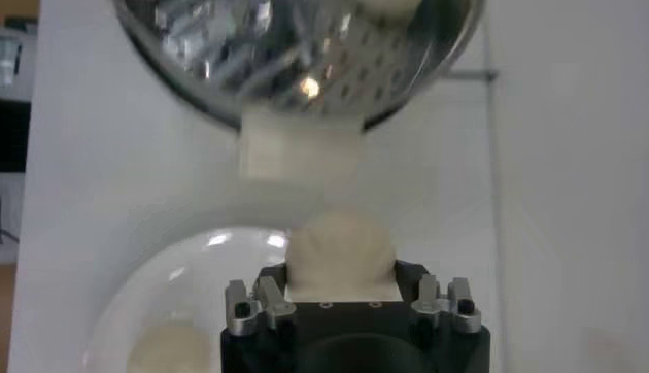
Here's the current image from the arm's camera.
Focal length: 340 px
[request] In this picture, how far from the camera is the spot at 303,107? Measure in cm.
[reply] About 29.9 cm.
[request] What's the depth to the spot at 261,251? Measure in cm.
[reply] About 39.6 cm.
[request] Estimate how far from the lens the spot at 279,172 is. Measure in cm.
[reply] About 23.1 cm.
